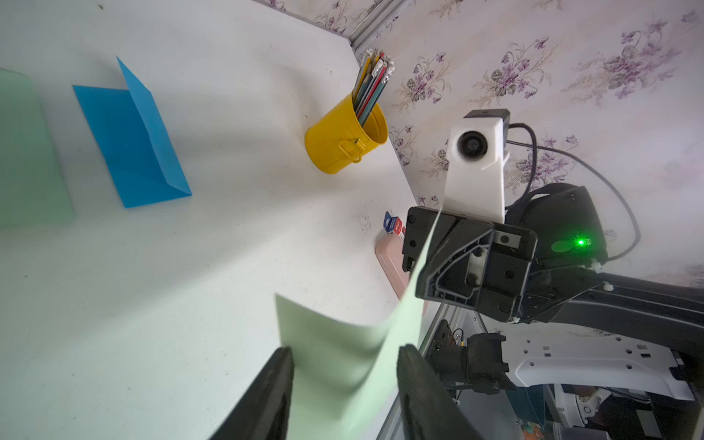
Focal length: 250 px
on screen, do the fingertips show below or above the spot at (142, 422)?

above

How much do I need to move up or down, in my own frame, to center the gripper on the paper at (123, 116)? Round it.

up: 0.06 m

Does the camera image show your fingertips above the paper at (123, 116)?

no

